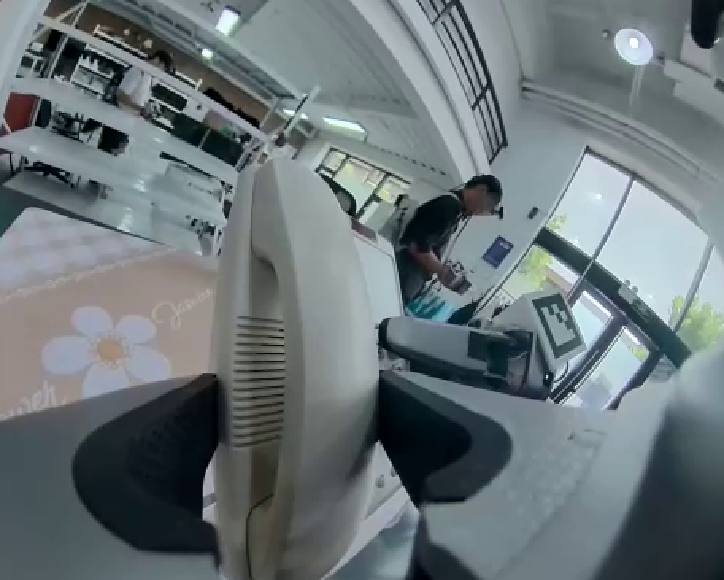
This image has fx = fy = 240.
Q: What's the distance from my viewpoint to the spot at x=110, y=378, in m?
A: 0.19 m.
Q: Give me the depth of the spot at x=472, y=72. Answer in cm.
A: 220 cm.
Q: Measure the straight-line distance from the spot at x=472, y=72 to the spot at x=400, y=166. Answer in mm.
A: 2311 mm.
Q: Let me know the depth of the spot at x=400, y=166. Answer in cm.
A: 441 cm.
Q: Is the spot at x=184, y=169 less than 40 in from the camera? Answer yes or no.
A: No.
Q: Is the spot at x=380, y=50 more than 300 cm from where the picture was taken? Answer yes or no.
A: No.
